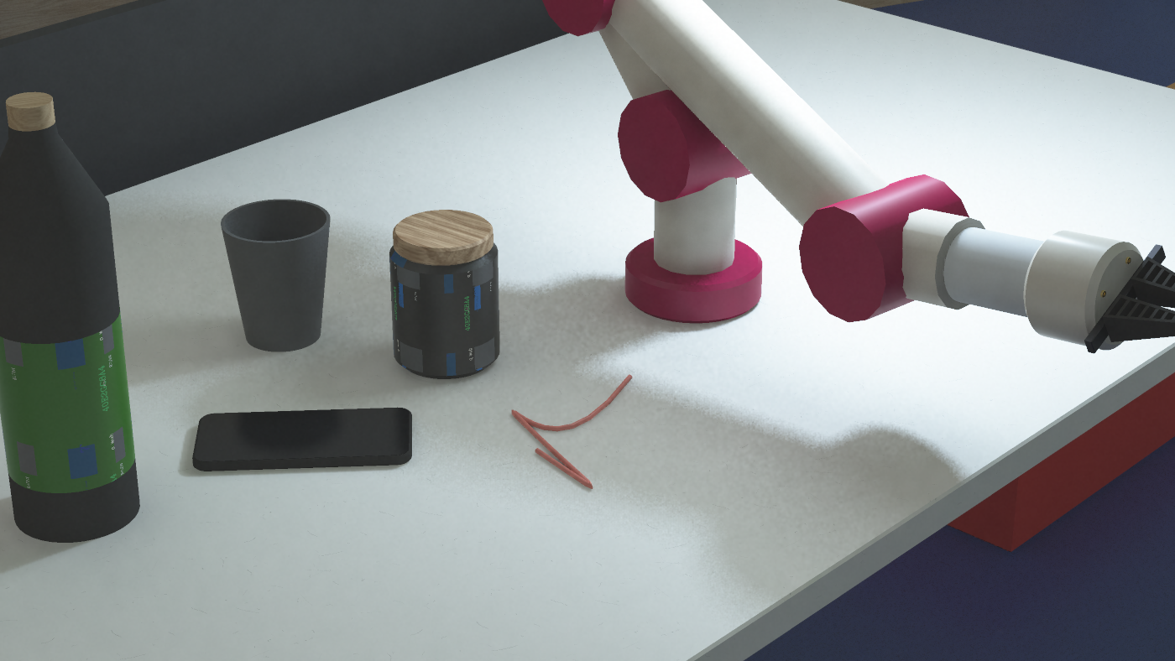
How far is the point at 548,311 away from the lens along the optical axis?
1896mm

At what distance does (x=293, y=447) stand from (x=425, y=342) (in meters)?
0.154

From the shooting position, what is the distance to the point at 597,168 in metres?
2.180

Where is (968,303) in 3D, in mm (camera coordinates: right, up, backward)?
(274, 20, -1622)

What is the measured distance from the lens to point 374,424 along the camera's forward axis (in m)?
1.701

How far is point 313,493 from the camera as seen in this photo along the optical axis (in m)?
1.626

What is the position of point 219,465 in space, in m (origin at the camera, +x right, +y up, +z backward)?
(-0.270, -0.099, -1.652)

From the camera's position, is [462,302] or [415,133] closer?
[462,302]

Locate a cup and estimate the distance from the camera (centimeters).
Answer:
(279, 270), 178.6 centimeters

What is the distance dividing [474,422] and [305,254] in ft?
0.659

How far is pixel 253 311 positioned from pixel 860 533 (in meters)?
0.540

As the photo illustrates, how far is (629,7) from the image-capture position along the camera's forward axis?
5.977 feet

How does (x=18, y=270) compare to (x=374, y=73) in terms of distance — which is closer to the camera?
(x=18, y=270)

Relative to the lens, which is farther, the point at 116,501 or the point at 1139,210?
the point at 1139,210

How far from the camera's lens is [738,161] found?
1.840m

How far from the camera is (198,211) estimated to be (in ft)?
6.841

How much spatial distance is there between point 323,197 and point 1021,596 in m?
1.409

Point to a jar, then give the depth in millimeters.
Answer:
[445, 294], 1746 millimeters

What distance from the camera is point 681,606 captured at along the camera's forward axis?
149.5cm
